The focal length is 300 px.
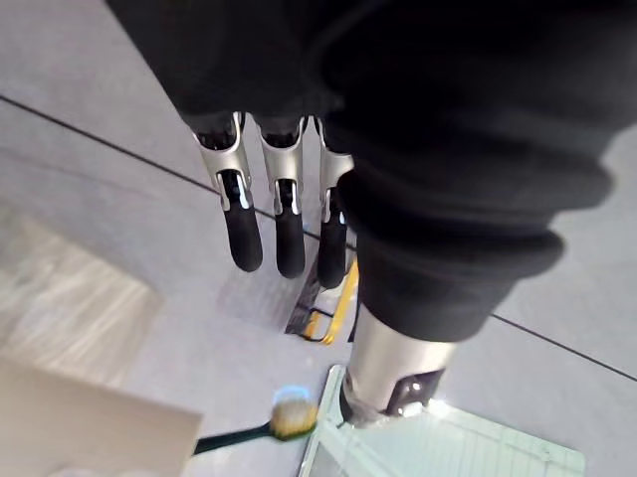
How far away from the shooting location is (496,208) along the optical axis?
6.5cm

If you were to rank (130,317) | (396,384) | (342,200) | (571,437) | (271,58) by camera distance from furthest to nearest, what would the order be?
(571,437) → (130,317) → (396,384) → (342,200) → (271,58)

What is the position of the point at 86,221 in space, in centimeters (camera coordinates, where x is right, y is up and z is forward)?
(-31.5, 3.5, 39.3)

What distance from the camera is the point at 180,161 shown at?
0.45 meters

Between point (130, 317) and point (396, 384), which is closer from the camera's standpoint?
point (396, 384)

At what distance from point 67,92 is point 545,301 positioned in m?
0.81

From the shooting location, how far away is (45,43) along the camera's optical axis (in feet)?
1.38

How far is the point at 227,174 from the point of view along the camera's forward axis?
139 millimetres

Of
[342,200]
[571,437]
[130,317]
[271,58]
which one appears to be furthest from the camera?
[571,437]

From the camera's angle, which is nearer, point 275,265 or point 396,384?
point 396,384

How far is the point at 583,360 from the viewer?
21.67 inches

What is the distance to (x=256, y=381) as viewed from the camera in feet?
1.40

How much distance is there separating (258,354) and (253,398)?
0.06 metres

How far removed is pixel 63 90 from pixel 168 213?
22.0 centimetres

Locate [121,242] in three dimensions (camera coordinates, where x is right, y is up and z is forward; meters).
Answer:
(-0.274, 0.006, 0.402)

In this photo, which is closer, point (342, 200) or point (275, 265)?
point (342, 200)

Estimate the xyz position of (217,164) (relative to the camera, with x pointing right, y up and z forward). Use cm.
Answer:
(-4.9, 3.7, 13.5)

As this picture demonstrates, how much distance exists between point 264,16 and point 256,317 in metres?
0.43

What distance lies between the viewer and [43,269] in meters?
0.37

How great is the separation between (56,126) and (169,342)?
0.33m

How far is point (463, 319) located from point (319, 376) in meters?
0.39

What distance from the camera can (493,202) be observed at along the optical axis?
0.06 metres

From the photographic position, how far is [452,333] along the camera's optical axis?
11.9cm
